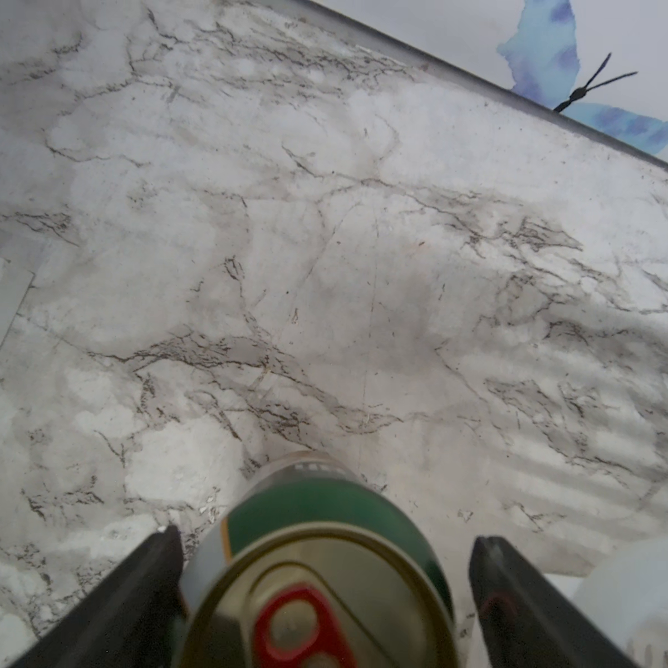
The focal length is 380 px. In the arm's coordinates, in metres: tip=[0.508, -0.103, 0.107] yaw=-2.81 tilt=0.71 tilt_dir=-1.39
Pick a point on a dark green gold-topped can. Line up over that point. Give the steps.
Dark green gold-topped can: at (317, 569)
Where the gripper would land: (324, 552)
Gap right in the image: about -0.005 m
Gap up in the image: about 0.005 m (measured in the arm's xy plane; from this camera angle, the point appears below the landing spot)
Image right, in the arm's axes = (cos(yaw), sin(yaw)) = (cos(-2.81), sin(-2.81)) = (-0.946, -0.326)
Image up, in the arm's axes = (-sin(yaw), cos(yaw)) = (0.326, -0.946)
Move = gap right * image right + gap up * image up = -0.005 * (-0.946, -0.326) + 0.005 * (0.326, -0.946) = (0.006, -0.003) m
New position = tip + move = (0.508, -0.103) + (0.006, -0.003) = (0.514, -0.106) m
Length of the move = sqrt(0.006^2 + (-0.003)^2) = 0.007 m
Lined up already (within 0.02 m)? 0.007 < 0.02, so yes
